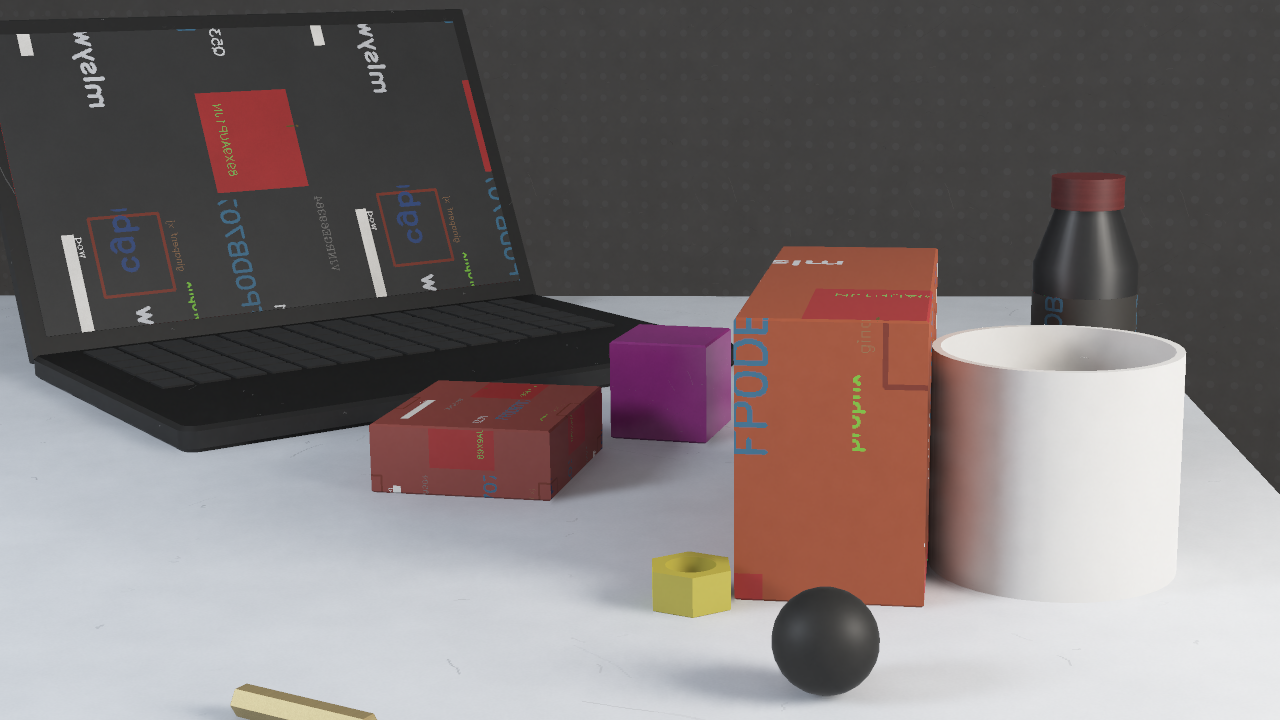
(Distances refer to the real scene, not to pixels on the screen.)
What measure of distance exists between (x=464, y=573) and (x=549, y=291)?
105.30 inches

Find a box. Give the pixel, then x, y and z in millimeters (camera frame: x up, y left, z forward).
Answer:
(835, 425), at (-21, -64, 624)

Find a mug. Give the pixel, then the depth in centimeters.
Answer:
[1055, 461], 62.6 centimeters

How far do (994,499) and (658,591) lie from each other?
0.380 feet

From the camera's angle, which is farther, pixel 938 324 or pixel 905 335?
pixel 938 324

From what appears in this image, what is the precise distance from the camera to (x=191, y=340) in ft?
3.405

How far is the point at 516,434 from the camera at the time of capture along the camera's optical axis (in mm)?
761

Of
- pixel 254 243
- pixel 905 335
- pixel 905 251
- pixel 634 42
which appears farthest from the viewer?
pixel 634 42

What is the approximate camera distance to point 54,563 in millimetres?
691

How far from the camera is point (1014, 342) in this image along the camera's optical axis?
2.298ft

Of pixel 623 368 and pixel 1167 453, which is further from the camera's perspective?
pixel 623 368

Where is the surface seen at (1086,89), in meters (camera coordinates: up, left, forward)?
(0.417, -0.688, 2.959)

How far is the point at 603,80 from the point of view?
10.597ft

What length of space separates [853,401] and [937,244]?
250.7 centimetres

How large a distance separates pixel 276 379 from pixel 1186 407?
43.9cm

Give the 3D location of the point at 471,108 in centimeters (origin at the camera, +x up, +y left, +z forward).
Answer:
(15.6, 10.5, 119.3)

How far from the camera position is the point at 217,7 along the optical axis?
11.348 ft

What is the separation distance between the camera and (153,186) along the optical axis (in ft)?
3.502

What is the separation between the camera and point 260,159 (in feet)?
3.631
